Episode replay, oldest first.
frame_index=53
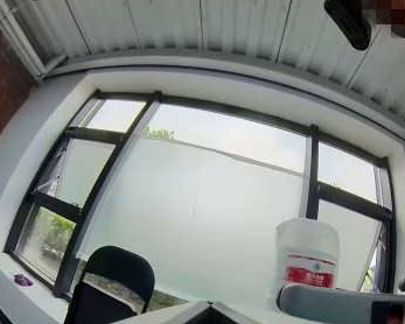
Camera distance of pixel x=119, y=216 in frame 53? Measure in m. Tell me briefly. Approximately 1.29 m.
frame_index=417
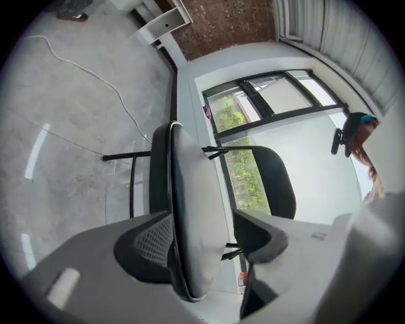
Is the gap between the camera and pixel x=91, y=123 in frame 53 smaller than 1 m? No
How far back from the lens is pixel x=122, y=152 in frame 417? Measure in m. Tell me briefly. Roughly 0.43 m.
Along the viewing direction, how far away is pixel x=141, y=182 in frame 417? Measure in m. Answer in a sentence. It's roughly 0.51 m from the lens.
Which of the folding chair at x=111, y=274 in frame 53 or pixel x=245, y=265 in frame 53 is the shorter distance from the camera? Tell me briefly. The folding chair at x=111, y=274 in frame 53, it seems.
